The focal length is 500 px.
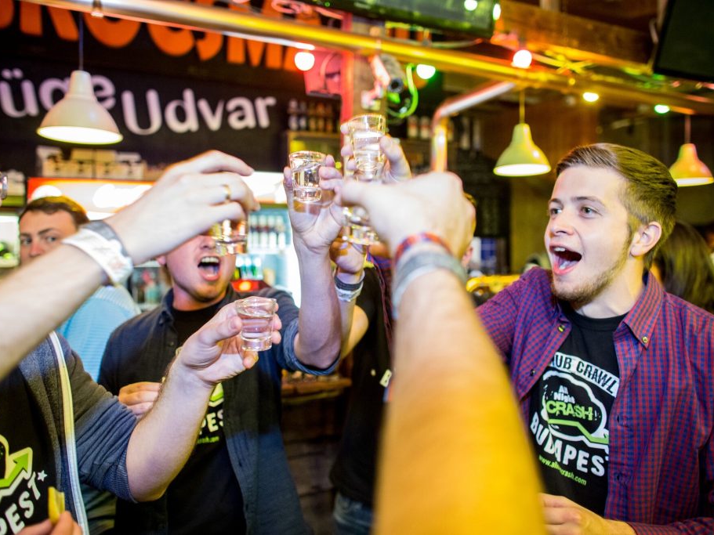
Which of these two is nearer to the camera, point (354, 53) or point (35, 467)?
point (35, 467)

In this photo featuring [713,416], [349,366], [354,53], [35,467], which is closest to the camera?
[35,467]

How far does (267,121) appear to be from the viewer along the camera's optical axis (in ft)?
19.4

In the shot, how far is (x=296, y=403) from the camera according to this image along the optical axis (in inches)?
155

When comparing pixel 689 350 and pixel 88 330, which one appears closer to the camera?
pixel 689 350

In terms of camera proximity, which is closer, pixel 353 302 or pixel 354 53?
pixel 353 302

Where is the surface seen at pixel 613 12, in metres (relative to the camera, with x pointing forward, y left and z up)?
(4.83, -2.46, 2.44)

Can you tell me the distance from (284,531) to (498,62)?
316 centimetres

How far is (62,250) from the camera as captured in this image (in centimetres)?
80

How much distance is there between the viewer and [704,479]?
5.12ft

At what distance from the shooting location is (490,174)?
7.57m

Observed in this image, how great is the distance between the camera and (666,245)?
9.47 ft

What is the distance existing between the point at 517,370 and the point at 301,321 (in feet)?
2.88

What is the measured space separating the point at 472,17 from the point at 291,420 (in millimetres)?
3109

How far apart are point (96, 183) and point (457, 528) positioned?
485cm

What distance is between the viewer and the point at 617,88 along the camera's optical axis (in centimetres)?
384

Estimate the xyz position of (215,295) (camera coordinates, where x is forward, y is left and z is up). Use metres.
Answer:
(2.27, 0.64, -0.13)

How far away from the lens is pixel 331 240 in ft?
4.43

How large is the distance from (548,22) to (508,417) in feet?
13.0

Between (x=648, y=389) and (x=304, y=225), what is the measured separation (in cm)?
122

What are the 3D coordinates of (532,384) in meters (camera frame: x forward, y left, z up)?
(1.83, -0.64, -0.43)

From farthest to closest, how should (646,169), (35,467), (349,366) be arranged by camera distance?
(349,366), (646,169), (35,467)

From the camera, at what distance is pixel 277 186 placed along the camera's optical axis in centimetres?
521
